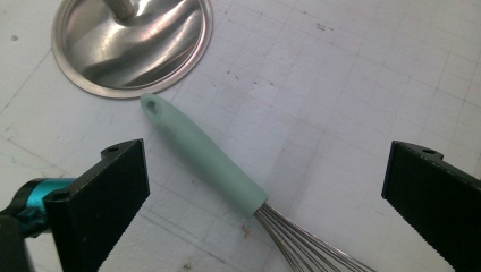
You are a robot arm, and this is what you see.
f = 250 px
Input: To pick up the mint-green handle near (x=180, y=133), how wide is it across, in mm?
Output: 25 mm
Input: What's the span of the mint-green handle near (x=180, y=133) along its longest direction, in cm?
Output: 12.4 cm
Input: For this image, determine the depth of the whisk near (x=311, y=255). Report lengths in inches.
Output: 7.0 in
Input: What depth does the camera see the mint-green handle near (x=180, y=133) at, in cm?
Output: 18.3 cm
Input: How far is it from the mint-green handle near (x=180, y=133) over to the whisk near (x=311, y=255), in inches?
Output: 5.1 in
